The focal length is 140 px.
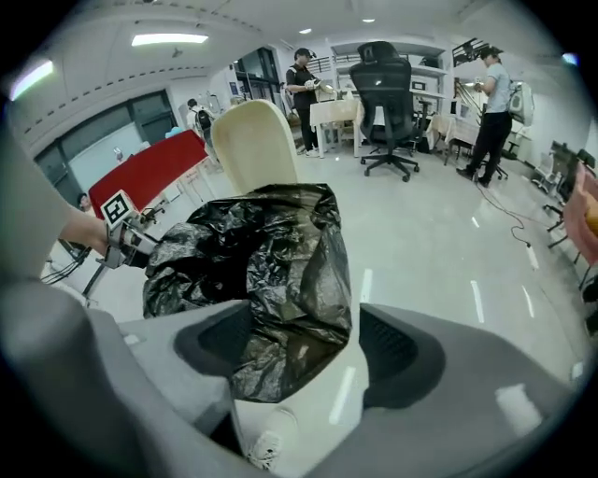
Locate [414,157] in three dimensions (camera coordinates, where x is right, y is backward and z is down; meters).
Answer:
(1.613, -1.579, -1.140)

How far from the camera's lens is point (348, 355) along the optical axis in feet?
1.278

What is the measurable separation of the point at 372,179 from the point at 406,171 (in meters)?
0.336

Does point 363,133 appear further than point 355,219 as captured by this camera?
Yes

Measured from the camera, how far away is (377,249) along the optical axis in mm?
678

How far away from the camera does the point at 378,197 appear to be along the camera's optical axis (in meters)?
0.993

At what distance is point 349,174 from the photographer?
4.486 feet

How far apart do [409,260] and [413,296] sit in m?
0.185

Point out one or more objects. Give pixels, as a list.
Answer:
- red table (154, 169)
- bag (272, 272)

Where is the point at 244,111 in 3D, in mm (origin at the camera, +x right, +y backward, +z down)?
(-90, -168, -193)

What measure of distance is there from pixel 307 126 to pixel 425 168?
1.667 meters

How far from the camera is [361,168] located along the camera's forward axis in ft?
4.722

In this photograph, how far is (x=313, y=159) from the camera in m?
1.969

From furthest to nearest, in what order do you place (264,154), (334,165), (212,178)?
(212,178)
(334,165)
(264,154)

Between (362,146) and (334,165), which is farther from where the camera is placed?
(362,146)

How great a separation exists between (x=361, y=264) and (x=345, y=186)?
31.87 inches

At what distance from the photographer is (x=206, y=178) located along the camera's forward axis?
1007mm

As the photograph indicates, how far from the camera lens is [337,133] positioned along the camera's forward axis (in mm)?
2387
